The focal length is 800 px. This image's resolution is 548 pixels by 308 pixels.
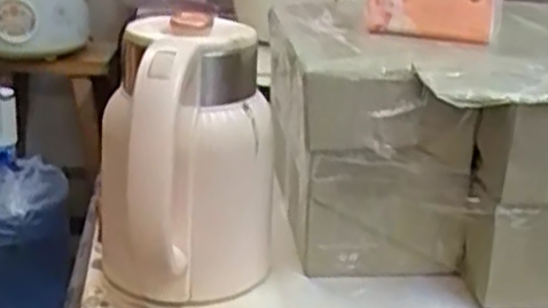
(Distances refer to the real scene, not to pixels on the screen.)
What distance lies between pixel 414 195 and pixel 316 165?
88 mm

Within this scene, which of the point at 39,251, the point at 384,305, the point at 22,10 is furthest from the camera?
the point at 22,10

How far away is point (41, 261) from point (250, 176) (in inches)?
45.00

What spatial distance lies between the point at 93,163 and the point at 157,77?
1.41 metres

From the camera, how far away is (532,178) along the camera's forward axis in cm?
65.0

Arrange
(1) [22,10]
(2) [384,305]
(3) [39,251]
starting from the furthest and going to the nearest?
(1) [22,10], (3) [39,251], (2) [384,305]

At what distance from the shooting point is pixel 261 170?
26.70 inches

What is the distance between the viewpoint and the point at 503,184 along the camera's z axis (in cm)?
67.6

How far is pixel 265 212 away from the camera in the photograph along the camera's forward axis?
705 millimetres

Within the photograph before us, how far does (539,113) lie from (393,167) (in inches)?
4.96

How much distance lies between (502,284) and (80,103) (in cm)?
153.0

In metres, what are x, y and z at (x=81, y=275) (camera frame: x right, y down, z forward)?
(-0.176, 0.111, 0.733)

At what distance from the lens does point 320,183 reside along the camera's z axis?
0.70 meters

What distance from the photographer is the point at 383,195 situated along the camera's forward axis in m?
0.69

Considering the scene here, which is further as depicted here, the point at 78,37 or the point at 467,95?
the point at 78,37

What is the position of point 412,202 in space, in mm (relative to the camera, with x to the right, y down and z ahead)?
(116, 40, 673)

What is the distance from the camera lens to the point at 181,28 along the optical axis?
698 millimetres

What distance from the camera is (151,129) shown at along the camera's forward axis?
588 mm

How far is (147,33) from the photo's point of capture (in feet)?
2.17

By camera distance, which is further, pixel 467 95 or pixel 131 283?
pixel 131 283

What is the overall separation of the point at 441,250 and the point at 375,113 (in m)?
0.14

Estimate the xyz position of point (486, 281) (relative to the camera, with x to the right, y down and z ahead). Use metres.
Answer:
(0.190, 0.113, 0.715)

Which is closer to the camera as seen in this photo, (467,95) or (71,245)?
(467,95)
